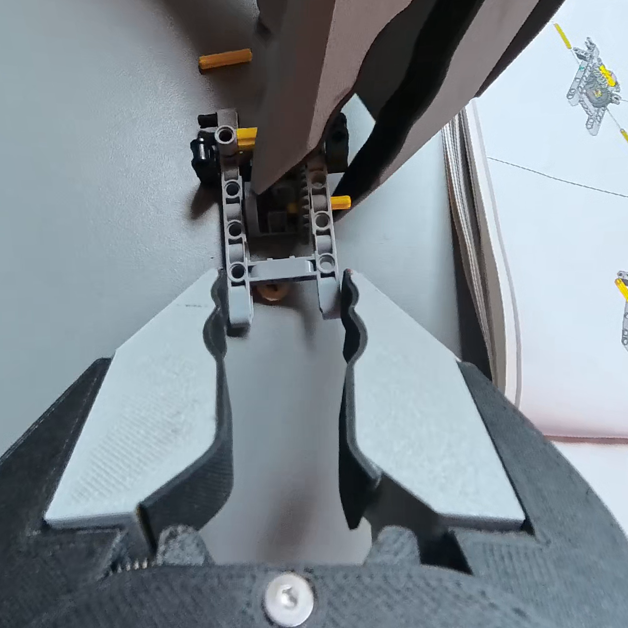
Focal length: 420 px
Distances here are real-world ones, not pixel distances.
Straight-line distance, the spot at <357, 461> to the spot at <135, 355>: 0.054 m.
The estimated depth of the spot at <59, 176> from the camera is 0.146 m.
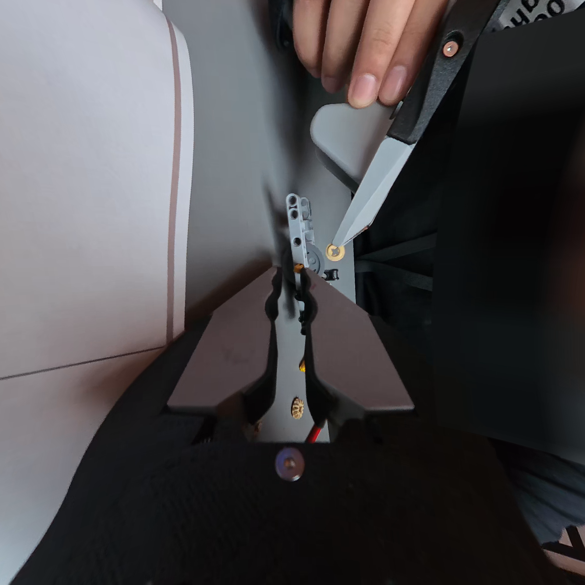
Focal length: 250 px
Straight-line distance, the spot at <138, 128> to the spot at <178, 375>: 0.073 m.
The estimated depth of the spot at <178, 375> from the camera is 0.072 m.
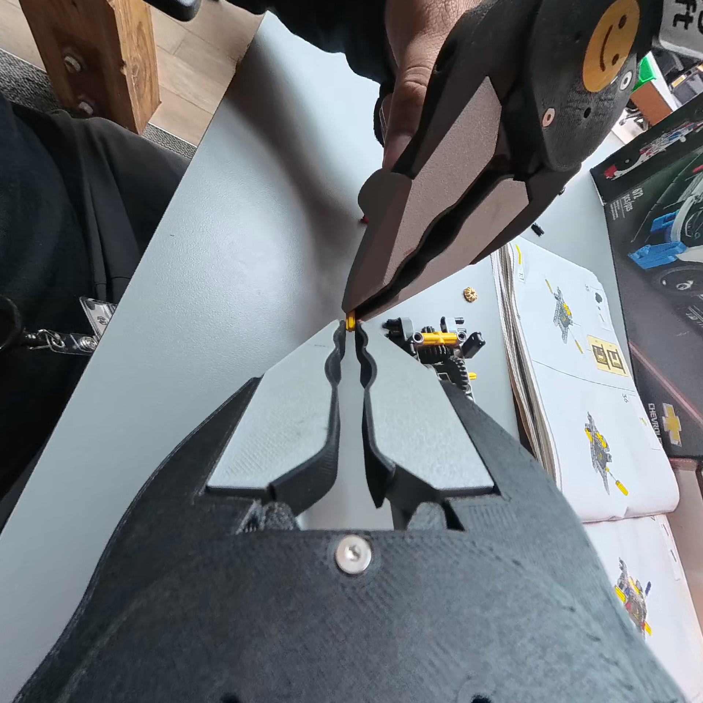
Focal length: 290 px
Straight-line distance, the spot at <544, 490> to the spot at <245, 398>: 0.079 m.
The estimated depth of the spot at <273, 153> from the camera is 0.195 m.
